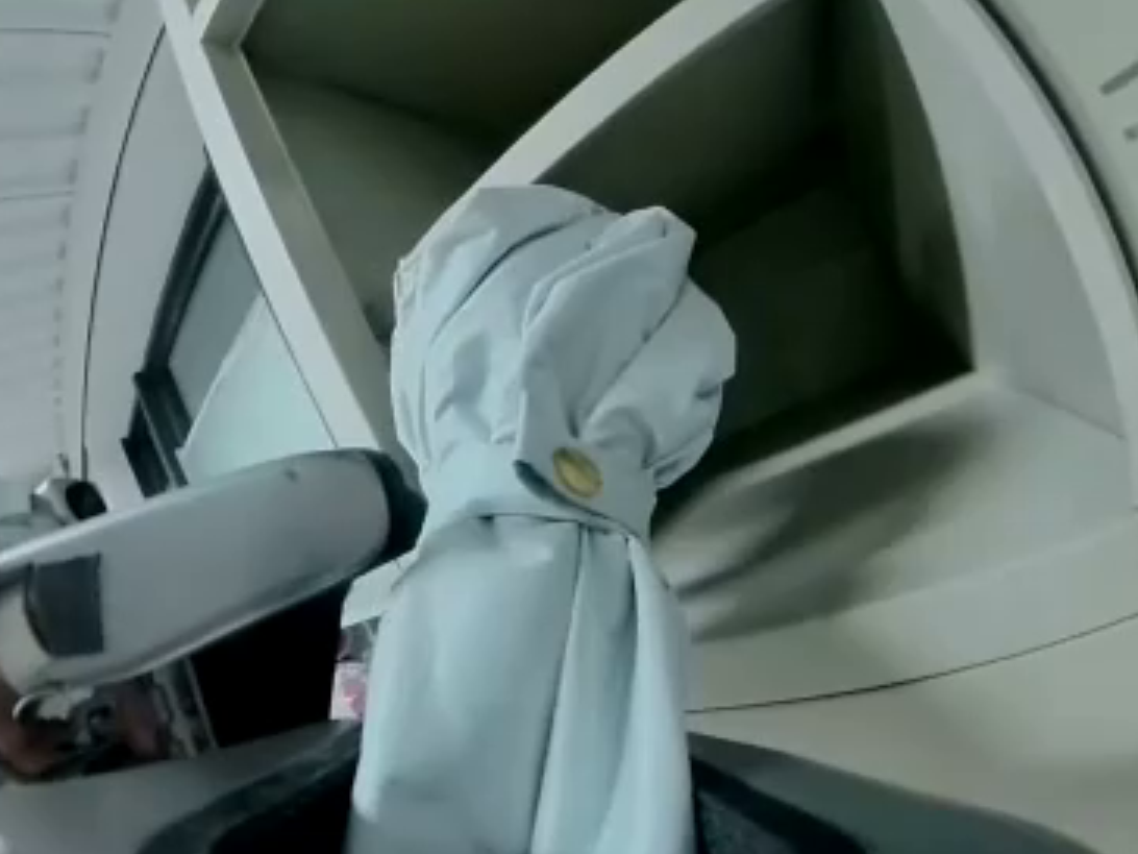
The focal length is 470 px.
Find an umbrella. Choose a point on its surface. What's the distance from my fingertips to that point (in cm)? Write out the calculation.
Where the fingertips would meet: at (476, 720), depth ≈ 10.7 cm
Umbrella: at (520, 852), depth ≈ 7.0 cm
Ahead = object depth - fingertip depth = 7.0 - 10.7 = -3.7 cm
Right of the fingertips ≈ 1.0 cm
Down from the fingertips ≈ 0.8 cm
Straight-line distance = √(ahead² + right² + down²) = √((-3.7)² + 1.0² + 0.8²) = 3.9 cm
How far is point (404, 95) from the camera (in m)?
0.36
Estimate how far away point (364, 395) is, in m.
0.21
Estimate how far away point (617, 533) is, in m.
0.09
